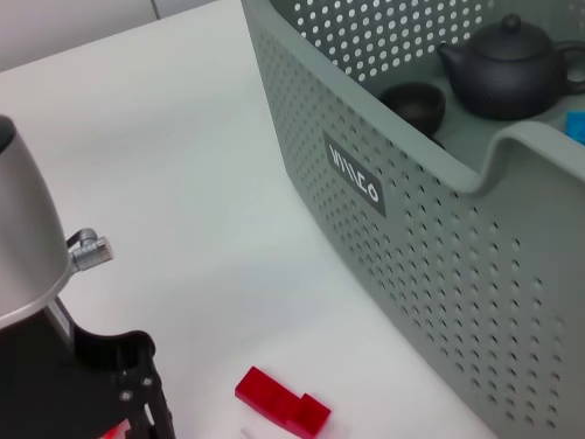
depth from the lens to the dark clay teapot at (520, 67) 48.6 cm
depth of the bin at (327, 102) 32.6 cm
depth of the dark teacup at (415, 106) 51.3 cm
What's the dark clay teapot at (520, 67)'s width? 9.1 cm
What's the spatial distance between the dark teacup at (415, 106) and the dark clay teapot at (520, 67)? 7.7 cm
